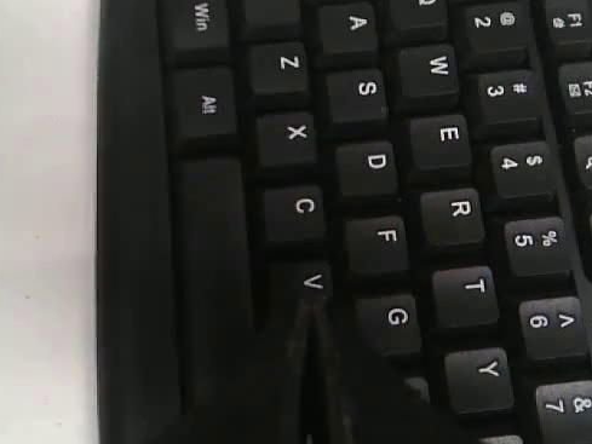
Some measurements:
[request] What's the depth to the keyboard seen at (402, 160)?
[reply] ~14.8 centimeters
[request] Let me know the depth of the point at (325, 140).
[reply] ~14.9 centimeters
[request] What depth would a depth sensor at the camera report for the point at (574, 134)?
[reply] ~14.9 centimeters
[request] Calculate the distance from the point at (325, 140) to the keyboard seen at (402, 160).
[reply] ~2.0 centimeters
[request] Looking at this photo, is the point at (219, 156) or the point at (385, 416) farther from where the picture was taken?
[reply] the point at (219, 156)
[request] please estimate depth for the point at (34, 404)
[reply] ~15.3 centimeters
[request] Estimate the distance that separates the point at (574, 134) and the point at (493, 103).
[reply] ~2.1 centimeters
